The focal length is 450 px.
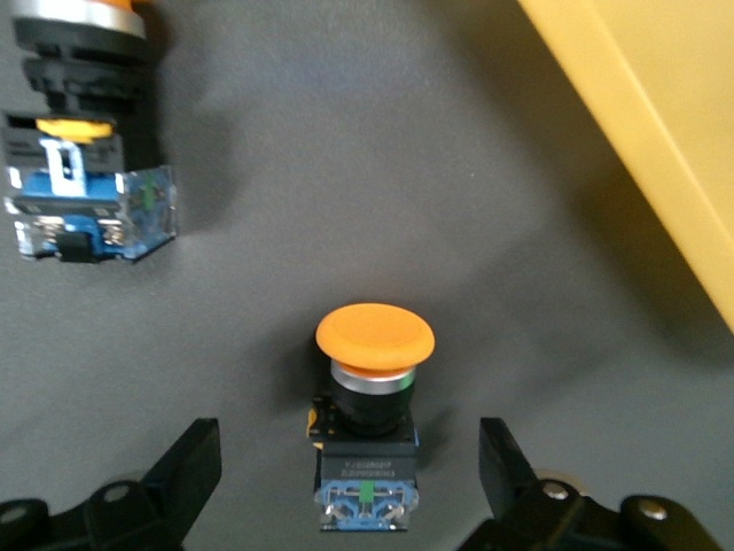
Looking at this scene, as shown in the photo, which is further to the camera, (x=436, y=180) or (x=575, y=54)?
(x=436, y=180)

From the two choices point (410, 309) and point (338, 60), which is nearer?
point (338, 60)

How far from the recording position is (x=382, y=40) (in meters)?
0.140

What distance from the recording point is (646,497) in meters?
0.100

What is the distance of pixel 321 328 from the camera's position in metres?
0.150

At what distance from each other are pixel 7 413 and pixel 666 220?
0.238 meters

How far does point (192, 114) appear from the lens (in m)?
0.142

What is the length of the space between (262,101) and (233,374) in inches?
3.89

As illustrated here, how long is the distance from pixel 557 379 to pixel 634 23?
0.426 feet

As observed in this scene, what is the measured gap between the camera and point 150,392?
6.60 inches

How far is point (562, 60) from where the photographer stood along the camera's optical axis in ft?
0.385

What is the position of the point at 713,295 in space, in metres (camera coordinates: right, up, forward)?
(0.110, -0.006, 0.141)

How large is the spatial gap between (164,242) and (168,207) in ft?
0.038

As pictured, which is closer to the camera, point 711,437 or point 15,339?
point 15,339

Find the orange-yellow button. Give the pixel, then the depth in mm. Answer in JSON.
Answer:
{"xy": [373, 396], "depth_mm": 143}

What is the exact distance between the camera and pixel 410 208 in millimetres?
156

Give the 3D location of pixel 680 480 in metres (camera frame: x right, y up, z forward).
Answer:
(0.142, -0.093, 0.201)

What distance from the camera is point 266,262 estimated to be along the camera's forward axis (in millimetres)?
158
